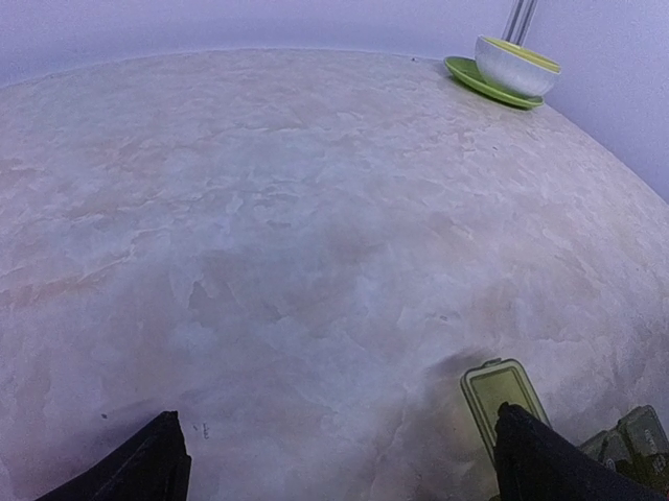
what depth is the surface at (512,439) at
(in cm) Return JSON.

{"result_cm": 8.4}

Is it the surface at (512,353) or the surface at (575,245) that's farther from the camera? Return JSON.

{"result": "surface at (575,245)"}

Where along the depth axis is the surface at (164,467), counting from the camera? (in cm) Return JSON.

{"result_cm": 8.1}

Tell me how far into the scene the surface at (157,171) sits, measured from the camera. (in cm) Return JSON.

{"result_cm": 19.7}

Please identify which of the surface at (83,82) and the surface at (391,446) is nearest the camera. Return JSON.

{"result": "surface at (391,446)"}

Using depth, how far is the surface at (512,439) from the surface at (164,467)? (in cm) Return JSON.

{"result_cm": 9.5}

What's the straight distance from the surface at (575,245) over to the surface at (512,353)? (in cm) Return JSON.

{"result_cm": 12.3}

